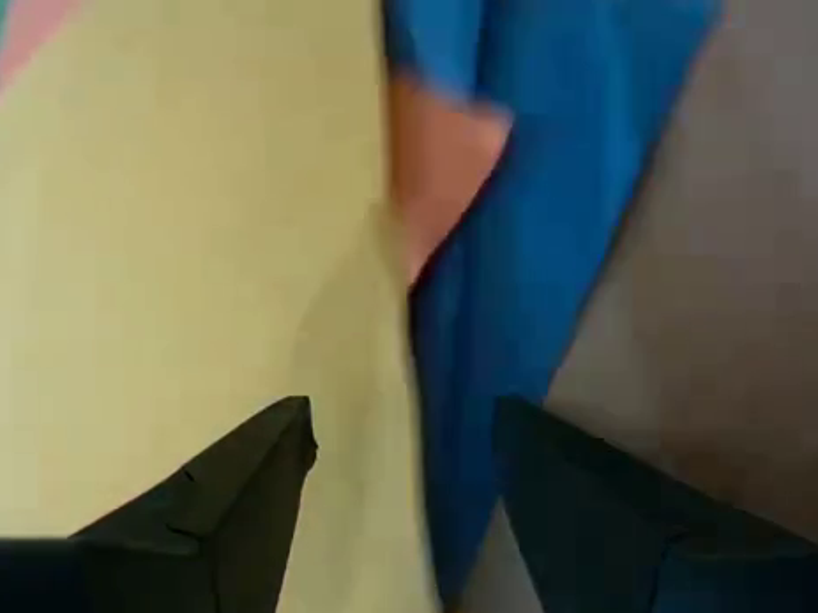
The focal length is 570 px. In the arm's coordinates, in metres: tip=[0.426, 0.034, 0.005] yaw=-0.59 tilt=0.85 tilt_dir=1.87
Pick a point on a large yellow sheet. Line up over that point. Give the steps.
Large yellow sheet: at (179, 290)
Where the gripper would land: (440, 421)
Gap right in the picture ≈ -0.087 m
Gap up in the picture ≈ 0.038 m
Picture right, in the arm's axes = (cos(yaw), sin(yaw)) = (cos(-0.59), sin(-0.59)) = (0.831, -0.556)
Picture up, in the arm's axes = (-sin(yaw), cos(yaw)) = (0.556, 0.831)
Move = gap right × picture right + gap up × picture up = -0.087 × (0.831, -0.556) + 0.038 × (0.556, 0.831) = (-0.051, 0.080) m
Target = tip + move = (0.426, 0.034) + (-0.051, 0.080) = (0.375, 0.114) m
Distance to move = √((-0.051)² + 0.080²) = 0.095 m
Lined up before the move (within 0.02 m)? 0.095 ≥ 0.02, so no
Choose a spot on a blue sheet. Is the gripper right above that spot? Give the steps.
Blue sheet: at (580, 62)
Where the gripper would land: (440, 421)
Gap right in the picture ≈ 0.033 m
Gap up in the picture ≈ 0.066 m
Picture right, in the arm's axes = (cos(yaw), sin(yaw)) = (cos(-0.59), sin(-0.59)) = (0.831, -0.556)
Picture up, in the arm's axes = (-sin(yaw), cos(yaw)) = (0.556, 0.831)
Move = gap right × picture right + gap up × picture up = 0.033 × (0.831, -0.556) + 0.066 × (0.556, 0.831) = (0.064, 0.036) m
Target = tip + move = (0.426, 0.034) + (0.064, 0.036) = (0.490, 0.070) m
Distance to move = √(0.064² + 0.036²) = 0.073 m
Lined up (within 0.02 m)? 0.073 ≥ 0.02, so no
